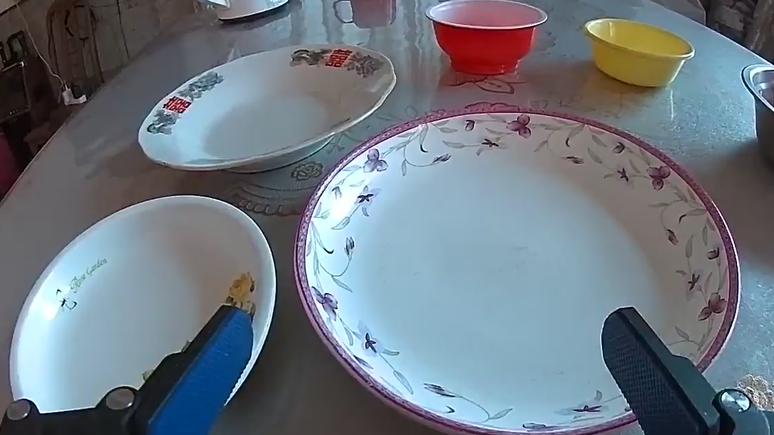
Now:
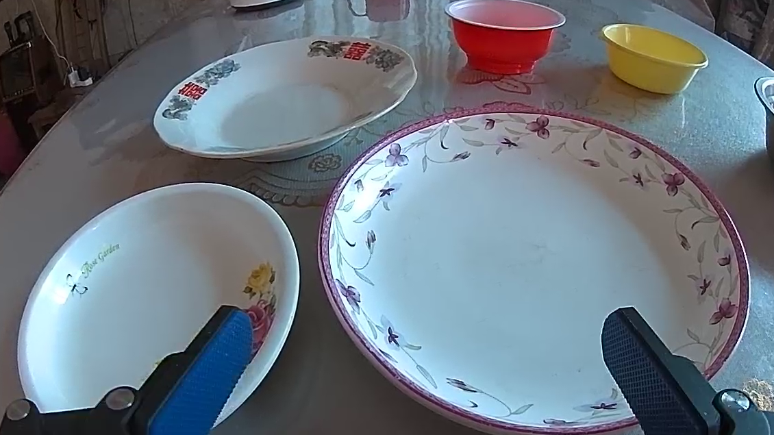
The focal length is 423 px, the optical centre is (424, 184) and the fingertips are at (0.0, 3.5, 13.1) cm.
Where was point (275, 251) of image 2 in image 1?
[254, 260]
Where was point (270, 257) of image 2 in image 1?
[249, 266]
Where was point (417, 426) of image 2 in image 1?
[395, 433]
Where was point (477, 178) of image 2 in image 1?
[458, 180]
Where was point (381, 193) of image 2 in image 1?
[360, 199]
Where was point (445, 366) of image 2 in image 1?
[422, 371]
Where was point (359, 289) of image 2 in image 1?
[336, 296]
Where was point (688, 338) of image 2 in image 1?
[677, 336]
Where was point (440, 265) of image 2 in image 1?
[418, 269]
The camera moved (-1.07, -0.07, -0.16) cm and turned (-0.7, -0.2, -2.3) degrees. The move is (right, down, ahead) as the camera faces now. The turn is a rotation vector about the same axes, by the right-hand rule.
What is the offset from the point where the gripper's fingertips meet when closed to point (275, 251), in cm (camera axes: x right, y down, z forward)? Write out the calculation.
In image 1: (254, 260)
Lens distortion: too large to triangulate
Depth ≈ 17.8 cm
Right of the camera ≈ -6.6 cm
Down from the camera ≈ 2.9 cm
Offset = (right, down, depth) - fingertips = (-6.6, 2.9, 17.8) - (0.0, 3.5, 13.1) = (-6.6, -0.6, 4.7) cm
Between the fingers? no
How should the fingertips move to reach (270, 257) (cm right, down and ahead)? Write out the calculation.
In image 1: (249, 266)
Lens distortion: too large to triangulate
Depth ≈ 18.2 cm
Right of the camera ≈ -7.1 cm
Down from the camera ≈ 3.3 cm
Offset = (right, down, depth) - fingertips = (-7.1, 3.3, 18.2) - (0.0, 3.5, 13.1) = (-7.1, -0.2, 5.1) cm
Between the fingers? no
